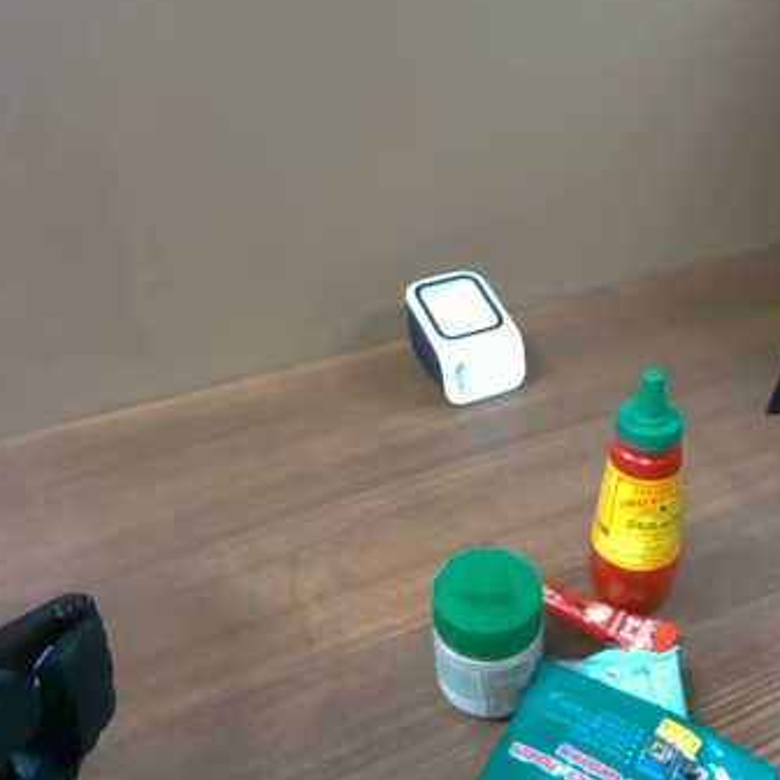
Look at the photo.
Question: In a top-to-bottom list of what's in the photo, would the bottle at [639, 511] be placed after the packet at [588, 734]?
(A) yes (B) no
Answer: B

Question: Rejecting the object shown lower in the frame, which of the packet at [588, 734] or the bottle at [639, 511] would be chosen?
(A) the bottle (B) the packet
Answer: A

